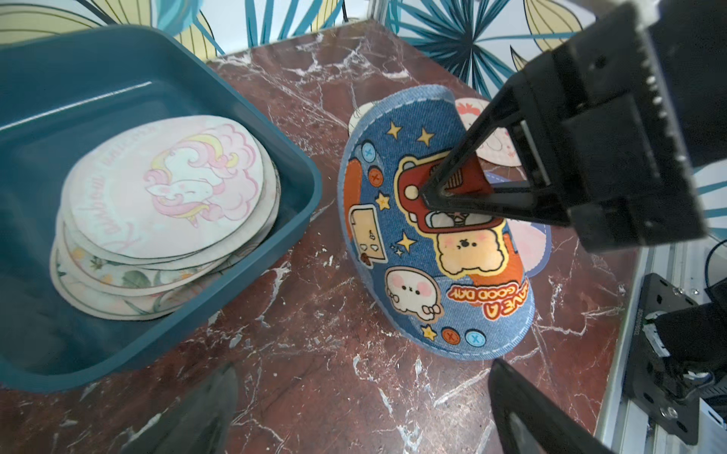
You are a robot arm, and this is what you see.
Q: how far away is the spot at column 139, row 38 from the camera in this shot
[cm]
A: 32.4
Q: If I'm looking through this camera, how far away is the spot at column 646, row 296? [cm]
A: 35.3
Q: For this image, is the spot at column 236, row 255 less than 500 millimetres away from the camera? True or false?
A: true
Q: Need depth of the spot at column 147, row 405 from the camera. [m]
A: 0.204
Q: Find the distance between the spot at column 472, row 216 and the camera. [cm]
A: 15.3
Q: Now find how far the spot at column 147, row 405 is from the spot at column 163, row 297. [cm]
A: 8.0
